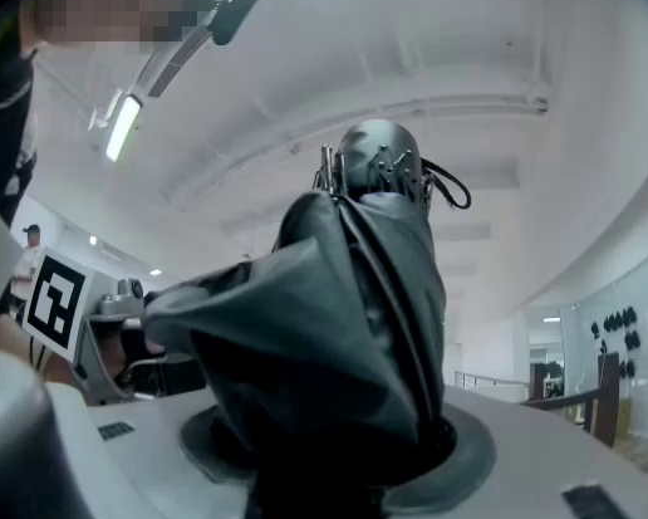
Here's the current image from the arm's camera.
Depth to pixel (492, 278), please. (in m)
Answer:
Approx. 2.90 meters
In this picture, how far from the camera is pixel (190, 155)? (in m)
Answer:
Approx. 2.12 meters
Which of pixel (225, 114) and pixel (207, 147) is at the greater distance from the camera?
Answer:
Pixel (207, 147)
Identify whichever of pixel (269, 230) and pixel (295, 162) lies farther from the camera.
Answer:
Pixel (269, 230)
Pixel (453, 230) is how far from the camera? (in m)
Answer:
Approx. 3.10 meters
